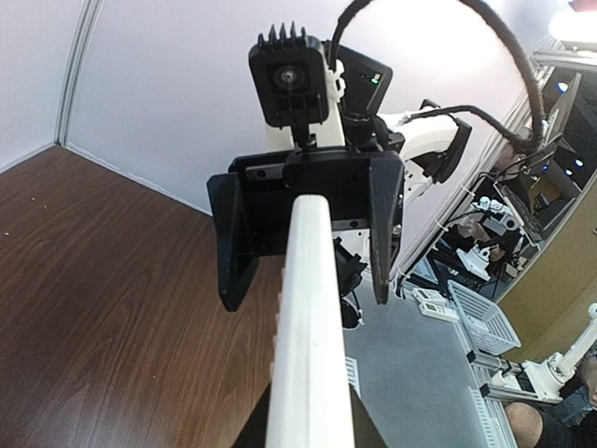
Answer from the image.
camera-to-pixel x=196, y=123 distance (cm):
67
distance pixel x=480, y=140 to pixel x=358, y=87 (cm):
58
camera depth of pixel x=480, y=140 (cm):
65
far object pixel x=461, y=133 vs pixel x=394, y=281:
pixel x=394, y=281
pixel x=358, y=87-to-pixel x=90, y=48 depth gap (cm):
34
